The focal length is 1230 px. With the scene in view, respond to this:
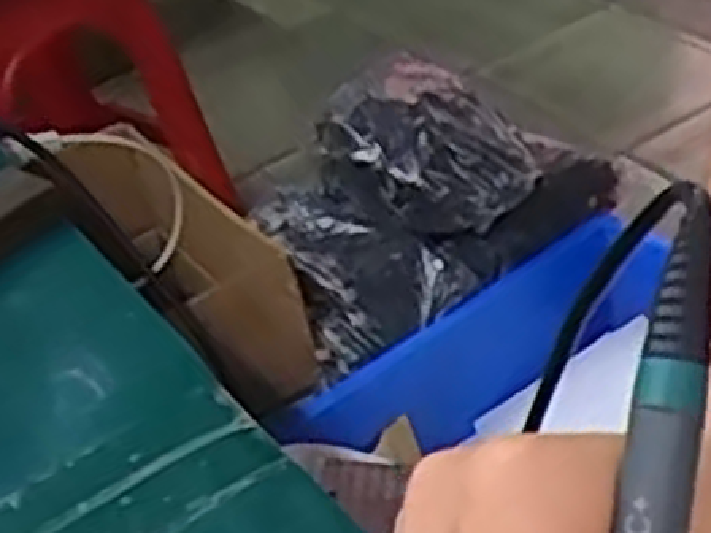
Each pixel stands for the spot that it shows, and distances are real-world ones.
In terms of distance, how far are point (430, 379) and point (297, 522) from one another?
0.833m

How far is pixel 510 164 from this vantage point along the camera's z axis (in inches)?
47.01

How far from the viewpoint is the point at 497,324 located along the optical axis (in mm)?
1208

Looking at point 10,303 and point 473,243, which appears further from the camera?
point 473,243

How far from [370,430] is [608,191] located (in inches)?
15.32

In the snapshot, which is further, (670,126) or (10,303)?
(670,126)

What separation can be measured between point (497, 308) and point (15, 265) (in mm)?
773

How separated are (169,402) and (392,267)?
2.545ft

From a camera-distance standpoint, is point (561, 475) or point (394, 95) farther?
point (394, 95)

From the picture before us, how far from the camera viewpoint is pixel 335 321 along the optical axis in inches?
45.61

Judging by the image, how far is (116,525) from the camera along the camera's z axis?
0.365 metres

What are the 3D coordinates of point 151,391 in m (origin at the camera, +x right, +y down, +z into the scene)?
(-0.065, 0.041, 0.409)

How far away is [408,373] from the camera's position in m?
1.153

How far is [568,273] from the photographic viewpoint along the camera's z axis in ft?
4.133

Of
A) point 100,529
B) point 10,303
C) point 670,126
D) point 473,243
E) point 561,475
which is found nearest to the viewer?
point 561,475

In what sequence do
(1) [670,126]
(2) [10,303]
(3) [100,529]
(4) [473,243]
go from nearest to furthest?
(3) [100,529]
(2) [10,303]
(4) [473,243]
(1) [670,126]

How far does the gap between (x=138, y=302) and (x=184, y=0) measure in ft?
6.532

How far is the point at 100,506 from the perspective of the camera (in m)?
0.373

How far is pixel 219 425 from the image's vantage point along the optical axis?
1.279ft

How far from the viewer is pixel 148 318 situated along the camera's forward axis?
446mm

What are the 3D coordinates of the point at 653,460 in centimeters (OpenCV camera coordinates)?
(4.7, 3.1, 19.0)

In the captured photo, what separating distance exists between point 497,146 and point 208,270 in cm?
31.3

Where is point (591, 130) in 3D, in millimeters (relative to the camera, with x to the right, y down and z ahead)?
(373, -215, 1922)
